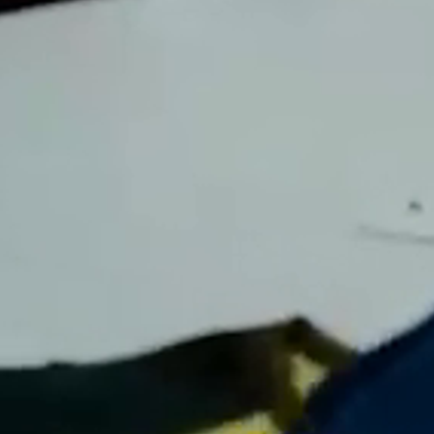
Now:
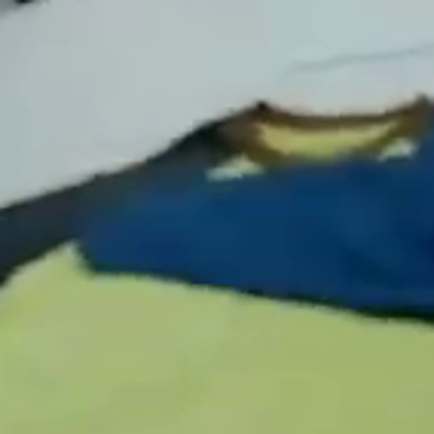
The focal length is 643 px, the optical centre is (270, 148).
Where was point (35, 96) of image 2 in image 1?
[11, 165]
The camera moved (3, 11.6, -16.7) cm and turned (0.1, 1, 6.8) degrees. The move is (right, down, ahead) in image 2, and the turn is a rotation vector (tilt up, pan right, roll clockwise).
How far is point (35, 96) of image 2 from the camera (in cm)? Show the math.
In image 1: (11, 165)
Lens distortion: too large to triangulate
Estimated depth ~ 77.9 cm
